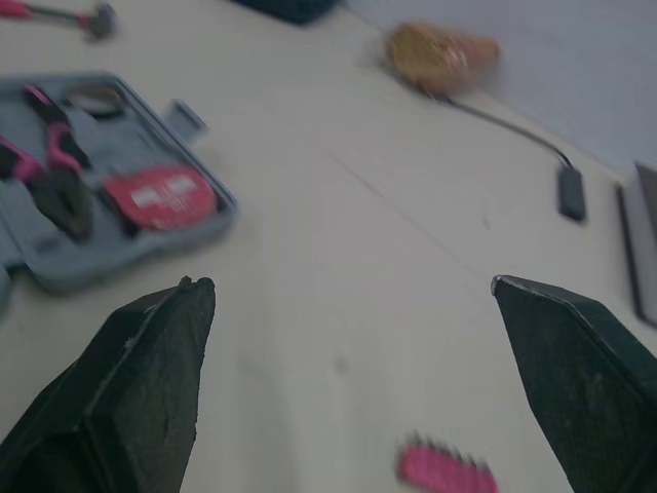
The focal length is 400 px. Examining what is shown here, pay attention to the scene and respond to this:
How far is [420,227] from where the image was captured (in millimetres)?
321

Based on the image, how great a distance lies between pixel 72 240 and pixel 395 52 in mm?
548

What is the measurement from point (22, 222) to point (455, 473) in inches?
9.90

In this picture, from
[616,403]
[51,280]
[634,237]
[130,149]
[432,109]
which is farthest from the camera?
[432,109]

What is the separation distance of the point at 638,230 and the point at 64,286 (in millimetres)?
511

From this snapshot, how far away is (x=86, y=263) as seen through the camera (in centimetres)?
20.5

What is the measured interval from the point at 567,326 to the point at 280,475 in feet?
0.454

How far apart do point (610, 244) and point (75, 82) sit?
495mm

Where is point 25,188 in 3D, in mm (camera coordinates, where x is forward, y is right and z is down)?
(229, -175, -34)

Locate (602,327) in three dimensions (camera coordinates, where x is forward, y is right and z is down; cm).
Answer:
(6.6, 4.5, 1.3)

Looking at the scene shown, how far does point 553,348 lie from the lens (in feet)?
0.248

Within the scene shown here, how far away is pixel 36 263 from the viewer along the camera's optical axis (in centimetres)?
19.5

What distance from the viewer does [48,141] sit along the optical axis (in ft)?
0.846

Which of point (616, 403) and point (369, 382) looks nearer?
point (616, 403)

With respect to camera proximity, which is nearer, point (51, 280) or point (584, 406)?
point (584, 406)

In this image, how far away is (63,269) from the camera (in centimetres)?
19.9

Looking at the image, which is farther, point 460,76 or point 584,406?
point 460,76

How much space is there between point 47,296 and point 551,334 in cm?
21.9

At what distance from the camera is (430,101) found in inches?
21.07

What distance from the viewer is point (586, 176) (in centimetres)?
49.5

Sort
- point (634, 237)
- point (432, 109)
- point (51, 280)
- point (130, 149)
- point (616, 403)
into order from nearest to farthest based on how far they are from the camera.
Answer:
point (616, 403)
point (51, 280)
point (130, 149)
point (634, 237)
point (432, 109)

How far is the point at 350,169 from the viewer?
36.0cm

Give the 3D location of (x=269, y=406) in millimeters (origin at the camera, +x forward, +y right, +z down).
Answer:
(186, -28, 73)
